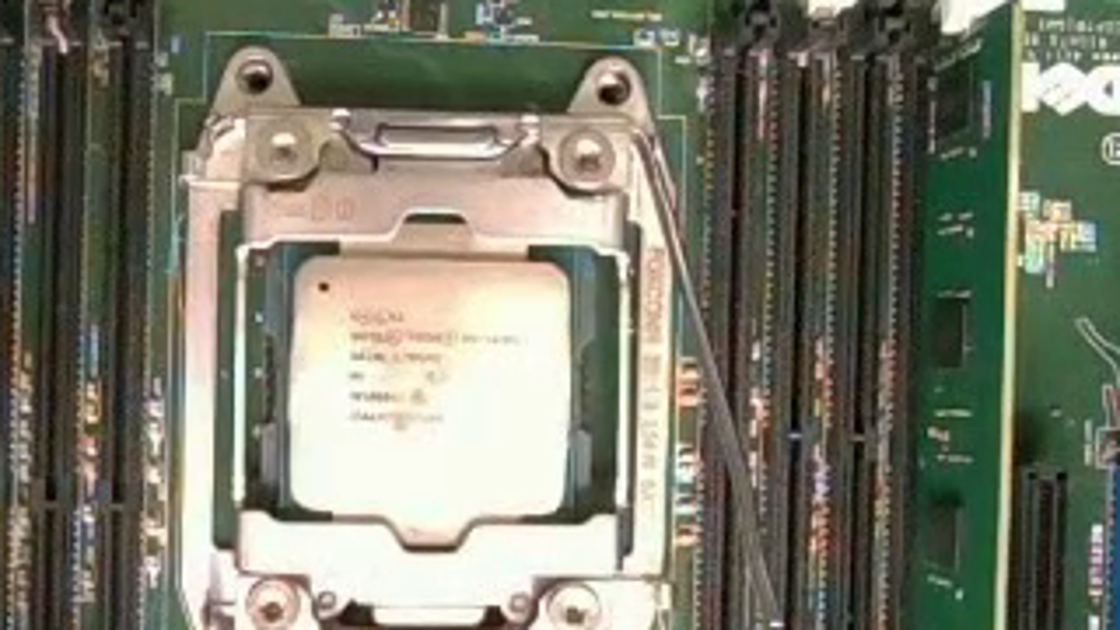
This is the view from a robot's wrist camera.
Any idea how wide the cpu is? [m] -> 0.044 m
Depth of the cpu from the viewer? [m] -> 0.211 m
